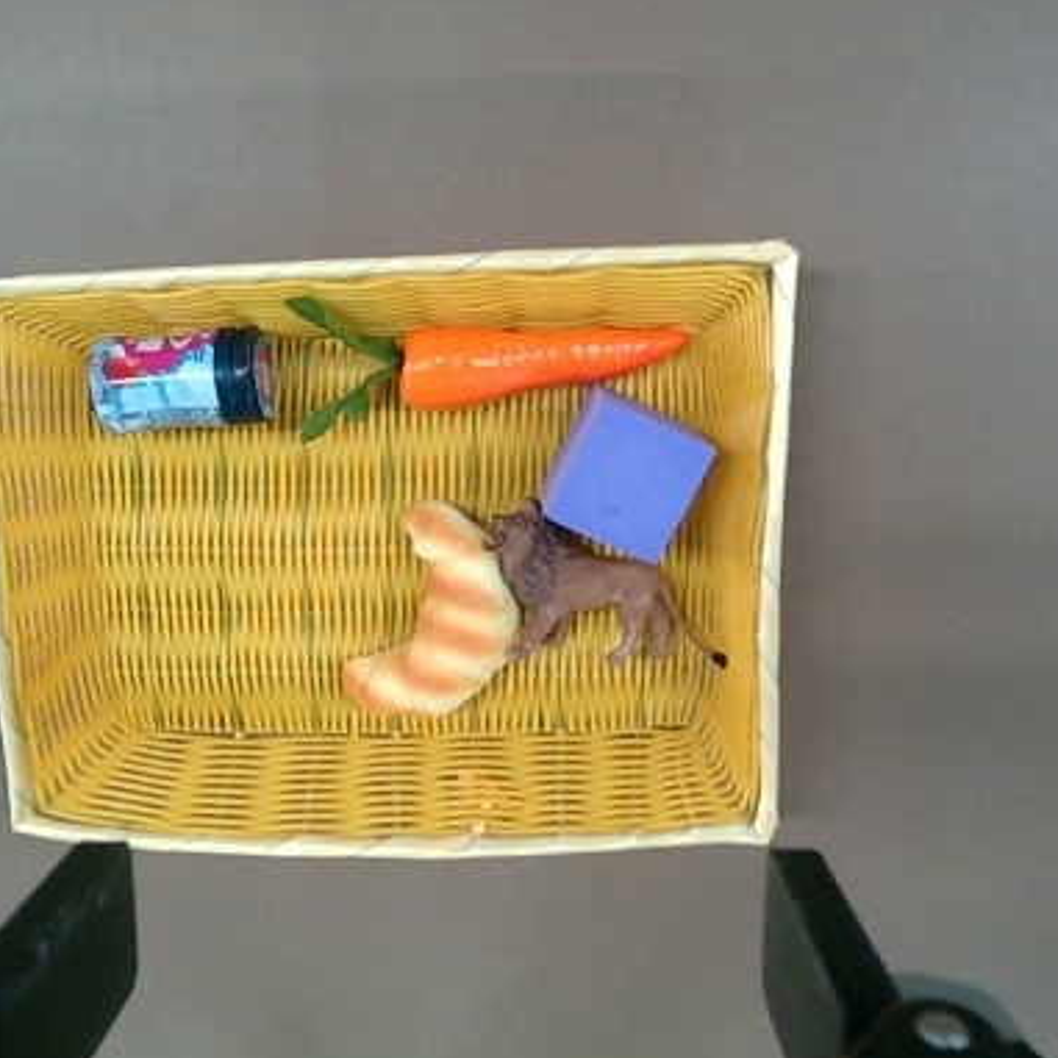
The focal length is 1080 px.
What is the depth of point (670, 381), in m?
0.55
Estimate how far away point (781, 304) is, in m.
0.48
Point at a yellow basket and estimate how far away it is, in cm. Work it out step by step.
Location: (367, 267)
Edges: (370, 263), (393, 857)
Apparent size = sqrt((393 - 370)^2 + (857 - 263)^2) = 594 px
True size ≈ 28.7 cm
Depth = focal length * true size / apparent size = 1080 * 28.7 / 594 = 52.2 cm
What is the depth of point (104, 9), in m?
0.53
